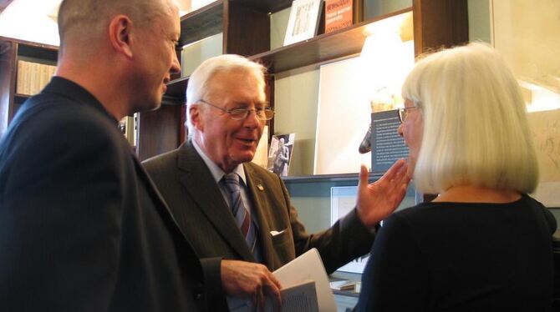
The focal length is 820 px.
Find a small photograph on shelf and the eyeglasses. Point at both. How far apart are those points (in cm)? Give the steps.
Small photograph on shelf: pixel (281, 153), depth ≈ 228.3 cm
Eyeglasses: pixel (245, 112), depth ≈ 169.8 cm
Difference across the image ≈ 11.3 cm
Depth difference = 228.3 − 169.8 = 58.5 cm
Distance = √(difference across the image² + depth difference²) = √(11.3² + 58.5²) = 59.6 cm
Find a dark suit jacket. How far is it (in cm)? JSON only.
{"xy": [267, 208], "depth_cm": 169.0}
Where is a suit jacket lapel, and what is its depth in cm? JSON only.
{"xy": [210, 198], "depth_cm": 158.4}
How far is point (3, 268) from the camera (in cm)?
103.0
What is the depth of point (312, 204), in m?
2.32
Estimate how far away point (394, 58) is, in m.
1.92
